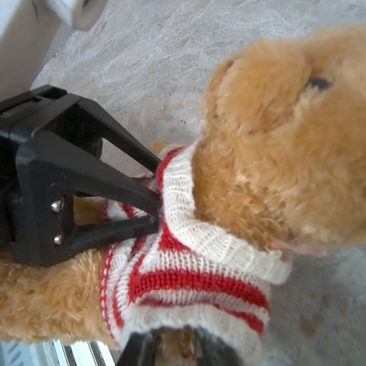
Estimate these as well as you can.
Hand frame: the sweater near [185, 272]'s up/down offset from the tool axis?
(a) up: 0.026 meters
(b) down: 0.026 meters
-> a
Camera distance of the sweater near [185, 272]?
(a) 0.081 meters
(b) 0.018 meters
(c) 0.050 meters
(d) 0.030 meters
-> a
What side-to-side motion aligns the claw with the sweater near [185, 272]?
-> right: 0.006 meters
